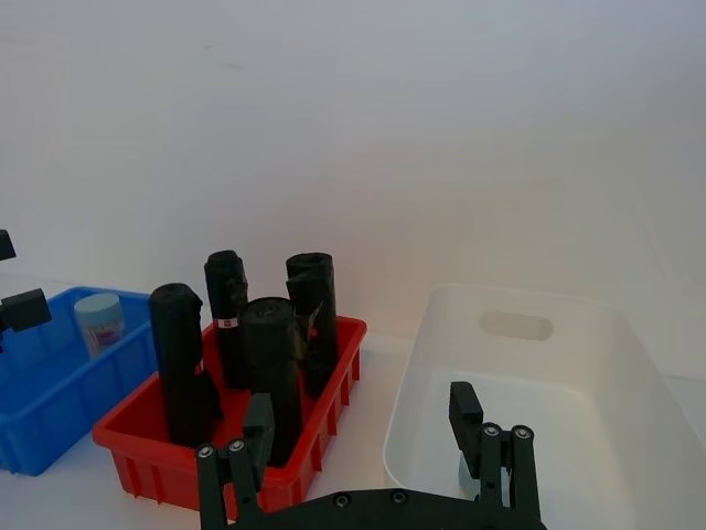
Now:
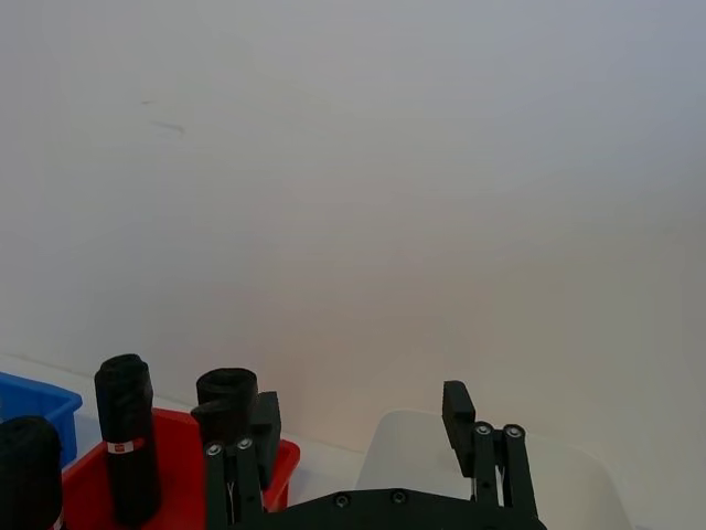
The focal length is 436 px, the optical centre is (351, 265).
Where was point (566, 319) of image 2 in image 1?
[581, 198]
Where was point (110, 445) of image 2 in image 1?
[220, 321]
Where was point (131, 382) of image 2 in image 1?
[232, 270]
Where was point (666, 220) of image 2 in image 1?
[663, 99]
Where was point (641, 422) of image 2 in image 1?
[648, 281]
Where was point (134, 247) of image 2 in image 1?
[204, 179]
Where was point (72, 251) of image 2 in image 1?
[150, 189]
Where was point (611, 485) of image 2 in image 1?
[621, 320]
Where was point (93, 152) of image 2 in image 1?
[164, 98]
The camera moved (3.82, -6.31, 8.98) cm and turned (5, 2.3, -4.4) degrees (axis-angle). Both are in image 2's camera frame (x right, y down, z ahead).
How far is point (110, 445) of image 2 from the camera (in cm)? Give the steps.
In image 1: (220, 321)
Lens distortion: small
Corrected for the turn = (220, 321) rotated by (-5, -2.3, 4.4) degrees = (193, 350)
Shift in y = 350 − 445 = -95 px
Pixels from centre = 350 − 265 = 85 px
Depth = (focal length × move down − pixels from centre × move ahead) ÷ shift = (436 × (-6.31) − 85 × 8.98) ÷ (-95) = (-2751.16 − 763.3) ÷ (-95) = -3514.46 ÷ (-95) = 37.0 cm
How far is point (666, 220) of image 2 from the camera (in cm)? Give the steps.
In image 1: (663, 99)
Lens distortion: small
Corrected for the turn = (663, 99) rotated by (-5, -2.3, 4.4) degrees = (639, 167)
Shift in y = 167 − 220 = -53 px
Pixels from centre = 167 − 265 = -98 px
Depth = (focal length × move down − pixels from centre × move ahead) ÷ shift = (436 × (-6.31) − (-98) × 8.98) ÷ (-53) = (-2751.16 − (-880.04)) ÷ (-53) = -1871.12 ÷ (-53) = 35.3 cm
